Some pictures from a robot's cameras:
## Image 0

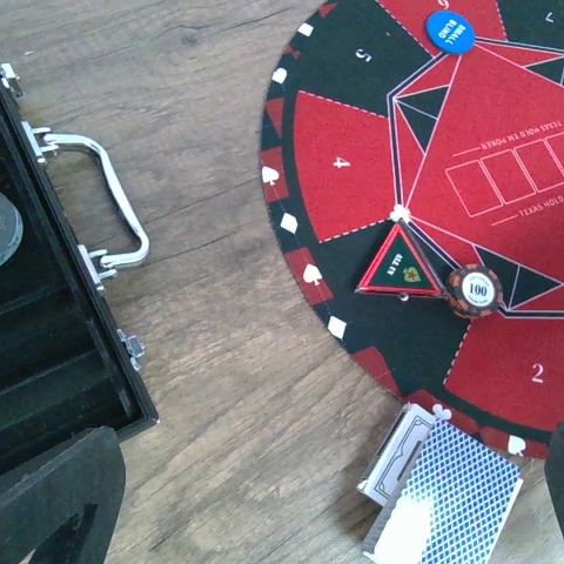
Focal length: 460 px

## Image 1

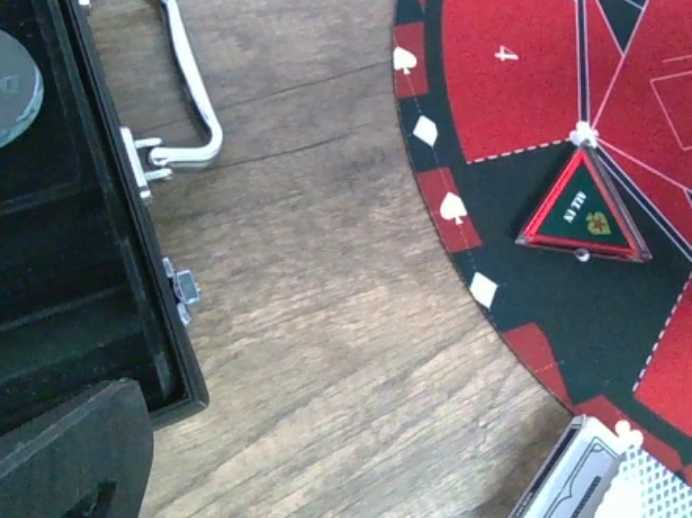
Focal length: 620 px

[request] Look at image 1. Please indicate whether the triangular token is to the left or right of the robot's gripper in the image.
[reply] right
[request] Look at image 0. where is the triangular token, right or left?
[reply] right
